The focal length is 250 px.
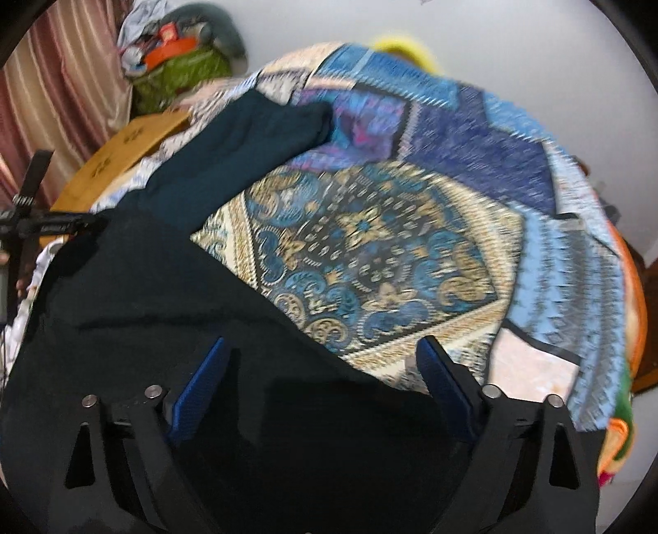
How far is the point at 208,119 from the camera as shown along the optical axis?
1.233 ft

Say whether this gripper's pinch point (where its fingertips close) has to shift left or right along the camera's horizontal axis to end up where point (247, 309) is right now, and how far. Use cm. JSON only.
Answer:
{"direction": "left", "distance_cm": 4.3}

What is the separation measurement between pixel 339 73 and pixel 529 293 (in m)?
0.434

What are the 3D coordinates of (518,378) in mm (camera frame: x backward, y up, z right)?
(-124, -74, 136)

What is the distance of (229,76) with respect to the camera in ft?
3.776

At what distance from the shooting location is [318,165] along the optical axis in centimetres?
21.1

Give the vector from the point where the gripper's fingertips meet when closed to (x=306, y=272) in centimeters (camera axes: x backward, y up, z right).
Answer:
(-3.6, 3.6, -1.1)

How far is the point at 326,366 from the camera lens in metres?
0.128

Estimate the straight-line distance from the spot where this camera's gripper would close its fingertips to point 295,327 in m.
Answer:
0.018

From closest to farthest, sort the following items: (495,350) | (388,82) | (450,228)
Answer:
(495,350), (450,228), (388,82)

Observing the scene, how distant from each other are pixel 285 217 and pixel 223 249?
51mm

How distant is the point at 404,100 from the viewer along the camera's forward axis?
32.4 centimetres

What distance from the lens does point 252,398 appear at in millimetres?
111

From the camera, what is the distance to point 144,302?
0.127 meters

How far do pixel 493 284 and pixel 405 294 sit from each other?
69 millimetres

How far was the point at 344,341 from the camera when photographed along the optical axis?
14.9 centimetres

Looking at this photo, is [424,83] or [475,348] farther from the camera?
[424,83]

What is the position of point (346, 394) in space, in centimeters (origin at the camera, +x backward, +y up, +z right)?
(-12.0, -6.3, 1.2)

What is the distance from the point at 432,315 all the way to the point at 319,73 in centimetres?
43.7

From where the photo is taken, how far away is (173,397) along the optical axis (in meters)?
0.063

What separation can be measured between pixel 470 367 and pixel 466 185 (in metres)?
0.161

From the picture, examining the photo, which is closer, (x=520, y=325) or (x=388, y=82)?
(x=520, y=325)

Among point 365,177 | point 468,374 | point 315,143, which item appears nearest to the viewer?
point 468,374

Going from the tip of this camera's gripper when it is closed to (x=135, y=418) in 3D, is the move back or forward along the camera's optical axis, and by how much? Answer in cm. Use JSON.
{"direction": "back", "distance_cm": 8.0}

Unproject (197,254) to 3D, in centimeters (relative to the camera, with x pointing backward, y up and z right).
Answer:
(-15.3, 1.2, -8.2)

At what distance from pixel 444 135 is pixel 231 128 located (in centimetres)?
30.1

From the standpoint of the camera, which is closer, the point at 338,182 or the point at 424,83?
the point at 338,182
